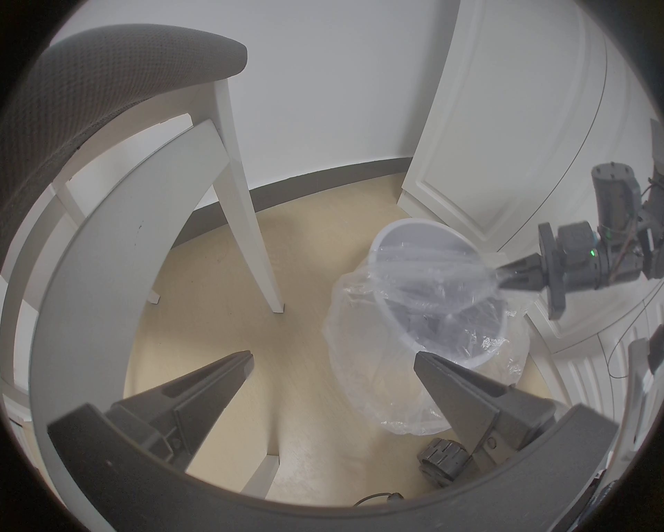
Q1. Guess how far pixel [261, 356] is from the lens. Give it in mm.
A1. 345

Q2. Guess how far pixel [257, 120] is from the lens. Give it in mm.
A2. 367

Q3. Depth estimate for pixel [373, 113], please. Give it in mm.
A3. 520

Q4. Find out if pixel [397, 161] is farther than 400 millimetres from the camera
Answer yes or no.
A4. Yes

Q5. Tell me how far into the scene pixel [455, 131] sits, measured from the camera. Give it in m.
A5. 0.355

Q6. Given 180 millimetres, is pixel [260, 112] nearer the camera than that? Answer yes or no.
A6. No

